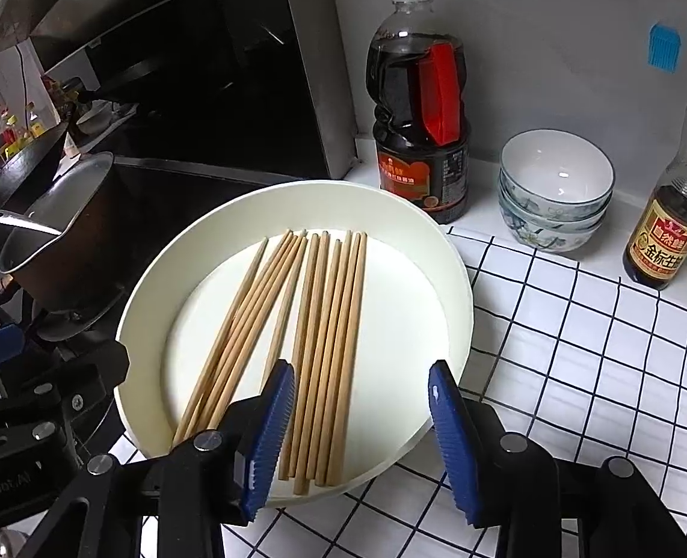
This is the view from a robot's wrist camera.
(1) Kindly provide the distance between point <582, 390> and point <667, 397>.
1) 2.5 in
2) 3.8 in
Solution: 2) 3.8 in
(2) What is the depth value of the plate @ <454, 268>?
1) 16.2 in
2) 38.2 in
3) 24.8 in
4) 10.5 in
Solution: 4) 10.5 in
(3) Estimate depth: point <124, 147>.
1) 58.8 in
2) 30.7 in
Solution: 2) 30.7 in
(4) At what distance from the camera does point <383, 290> appear?
1) 6.1 in
2) 12.9 in
Solution: 2) 12.9 in
(5) I'd like to know how much farther point <94, 309> is than point <458, 556> from where the camera is.
1) 3.7 in
2) 5.8 in
Solution: 2) 5.8 in
